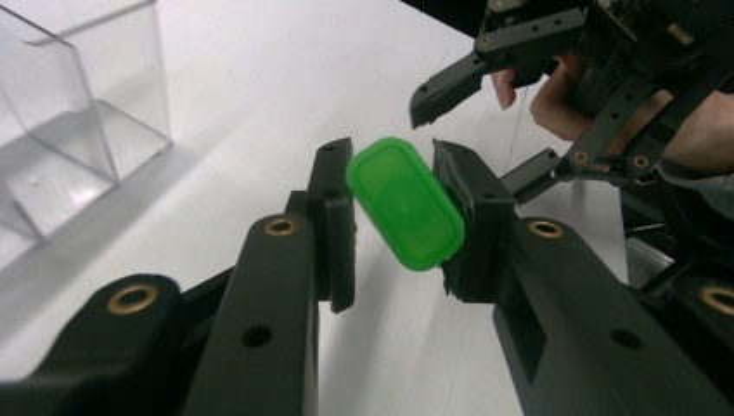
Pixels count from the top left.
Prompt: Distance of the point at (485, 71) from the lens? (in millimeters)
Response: 183 mm

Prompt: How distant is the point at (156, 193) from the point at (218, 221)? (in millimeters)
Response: 36 mm

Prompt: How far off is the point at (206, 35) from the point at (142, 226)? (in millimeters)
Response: 178 mm

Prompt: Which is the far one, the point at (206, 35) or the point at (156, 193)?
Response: The point at (206, 35)

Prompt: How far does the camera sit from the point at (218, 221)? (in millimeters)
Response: 200 mm

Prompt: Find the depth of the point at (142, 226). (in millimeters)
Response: 186 mm

